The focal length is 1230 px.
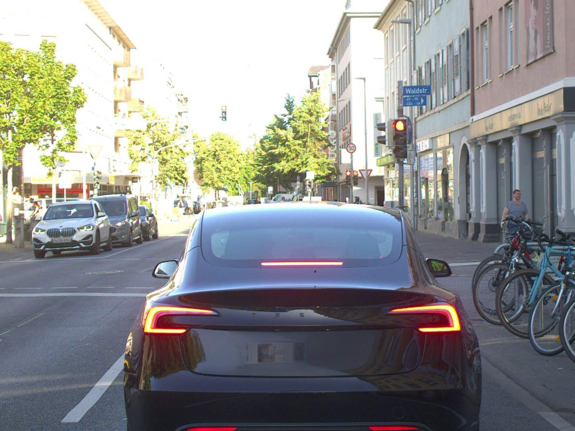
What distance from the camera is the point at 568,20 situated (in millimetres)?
28019

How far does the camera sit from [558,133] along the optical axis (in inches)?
1182

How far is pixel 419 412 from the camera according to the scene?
5722 mm

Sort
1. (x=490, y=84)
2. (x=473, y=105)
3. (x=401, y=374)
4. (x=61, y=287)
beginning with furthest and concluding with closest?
(x=473, y=105)
(x=490, y=84)
(x=61, y=287)
(x=401, y=374)

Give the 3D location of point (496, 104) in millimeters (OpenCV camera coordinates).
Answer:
(6350, -3351, 37294)

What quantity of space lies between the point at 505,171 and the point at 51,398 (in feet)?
95.7

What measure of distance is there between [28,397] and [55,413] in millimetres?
755

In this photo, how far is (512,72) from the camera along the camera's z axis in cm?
3495

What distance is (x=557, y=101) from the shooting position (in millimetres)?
28412

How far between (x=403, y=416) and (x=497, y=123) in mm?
32014

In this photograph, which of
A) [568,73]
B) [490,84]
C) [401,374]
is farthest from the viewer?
[490,84]

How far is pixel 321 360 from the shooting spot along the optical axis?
5.73 meters

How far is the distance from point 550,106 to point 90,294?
14.7 metres

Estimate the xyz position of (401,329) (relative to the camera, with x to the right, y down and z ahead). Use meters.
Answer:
(0.53, 0.53, 5.74)

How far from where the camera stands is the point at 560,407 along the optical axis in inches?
346

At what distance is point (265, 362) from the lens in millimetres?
5758

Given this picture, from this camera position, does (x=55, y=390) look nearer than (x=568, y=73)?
Yes

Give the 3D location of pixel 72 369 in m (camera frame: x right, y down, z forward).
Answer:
(-1.88, 1.34, 10.80)

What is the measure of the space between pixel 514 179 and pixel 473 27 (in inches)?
274

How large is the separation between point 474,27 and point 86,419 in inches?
1365

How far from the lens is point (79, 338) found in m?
13.2

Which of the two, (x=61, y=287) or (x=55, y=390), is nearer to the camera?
(x=55, y=390)

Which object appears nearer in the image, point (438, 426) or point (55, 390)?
point (438, 426)
